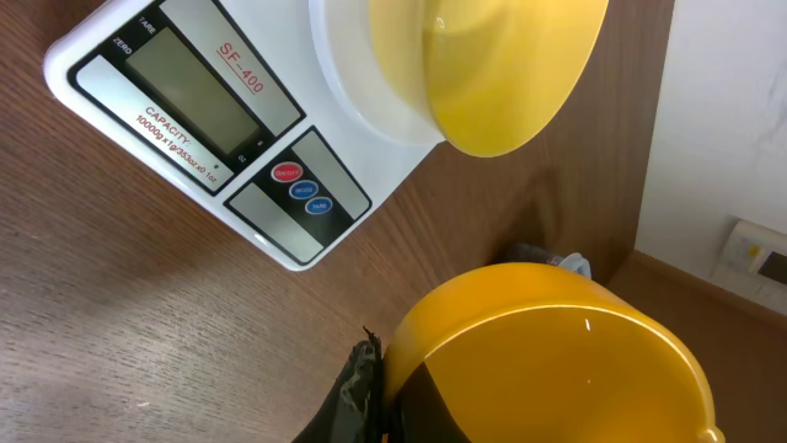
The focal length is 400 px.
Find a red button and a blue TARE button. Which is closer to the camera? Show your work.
Red button: at (288, 171), depth ~ 19.4 cm
Blue TARE button: at (321, 203), depth ~ 21.5 cm
Depths: 19.4 < 21.5
Closer to the camera: red button
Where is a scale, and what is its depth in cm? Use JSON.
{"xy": [214, 84], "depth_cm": 15.4}
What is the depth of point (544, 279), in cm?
8.7
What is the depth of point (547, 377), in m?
0.100
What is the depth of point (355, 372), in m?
0.075
